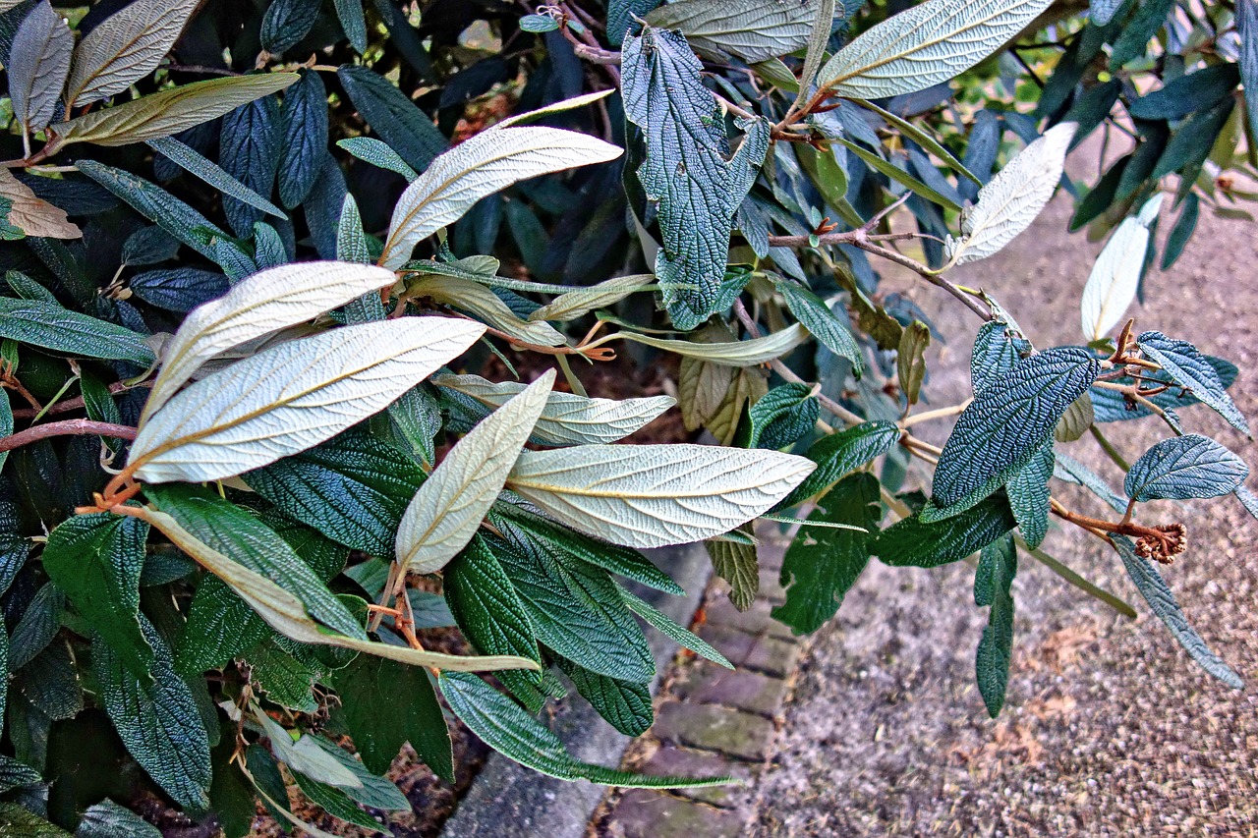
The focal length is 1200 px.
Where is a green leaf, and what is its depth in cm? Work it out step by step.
Position in the image: (656, 489)
Opposite edges: (512, 489), (814, 467)
Span in pixels = sqrt((814 - 512)^2 + (489 - 467)^2) = 303 px
True span ≈ 13.1 cm
Distance from the camera = focal length * true span / span in pixels = 1200 * 13.1 / 303 = 51.9 cm
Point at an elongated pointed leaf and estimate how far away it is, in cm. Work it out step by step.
Position in the image: (295, 610)
Opposite edges: (136, 512), (536, 667)
Span in pixels = sqrt((536 - 136)^2 + (667 - 512)^2) = 429 px
True span ≈ 15.9 cm
Distance from the camera = focal length * true span / span in pixels = 1200 * 15.9 / 429 = 44.5 cm
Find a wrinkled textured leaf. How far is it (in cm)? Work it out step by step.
Position in the image: (292, 398)
Opposite edges: (129, 461), (479, 325)
Span in pixels = sqrt((479 - 129)^2 + (461 - 325)^2) = 375 px
True span ≈ 14.7 cm
Distance from the camera = focal length * true span / span in pixels = 1200 * 14.7 / 375 = 47.0 cm
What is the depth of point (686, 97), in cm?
57.7
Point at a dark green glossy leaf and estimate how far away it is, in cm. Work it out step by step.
Position in the image: (687, 167)
Opposite edges: (667, 31), (708, 316)
Span in pixels = sqrt((708 - 667)^2 + (316 - 31)^2) = 288 px
True span ≈ 13.8 cm
Distance from the camera = focal length * true span / span in pixels = 1200 * 13.8 / 288 = 57.5 cm
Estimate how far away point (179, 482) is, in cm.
47.4
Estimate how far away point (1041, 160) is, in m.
0.68
